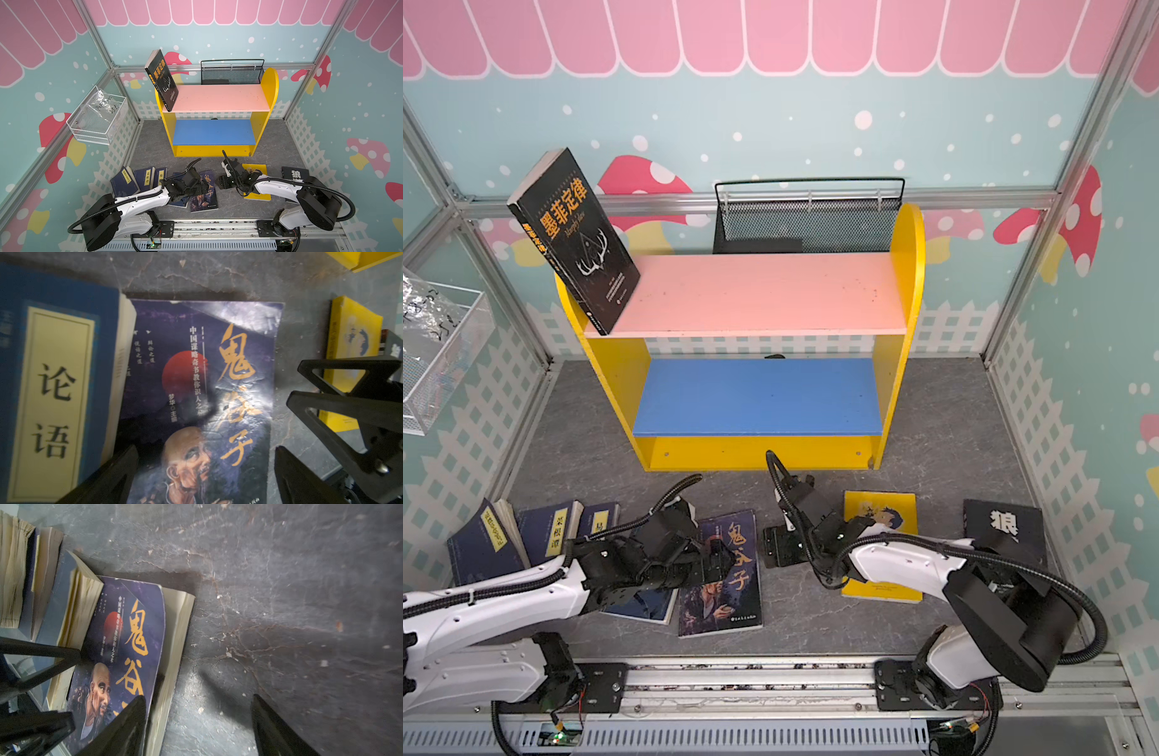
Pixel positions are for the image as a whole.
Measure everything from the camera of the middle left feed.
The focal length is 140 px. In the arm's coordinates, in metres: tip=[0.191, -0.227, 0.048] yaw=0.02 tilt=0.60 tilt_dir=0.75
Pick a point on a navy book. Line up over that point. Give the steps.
Navy book: pixel (58, 394)
Where the gripper would land: (188, 437)
Error right in the image ≈ -0.071 m
Error up in the image ≈ 0.043 m
Image right, in the arm's axes = (cos(yaw), sin(yaw)) = (cos(0.02), sin(0.02)) = (1.000, 0.020)
Image up, in the arm's axes = (-sin(yaw), cos(yaw)) = (-0.020, 1.000)
Move = error right × image right + error up × image up = -0.071 × (1.000, 0.020) + 0.043 × (-0.020, 1.000) = (-0.072, 0.042) m
New position = tip + move = (0.191, -0.227) + (-0.072, 0.042) = (0.119, -0.185) m
Distance to move = √((-0.072)² + 0.042²) = 0.083 m
Lined up before the move (within 0.02 m)? 0.083 ≥ 0.02, so no
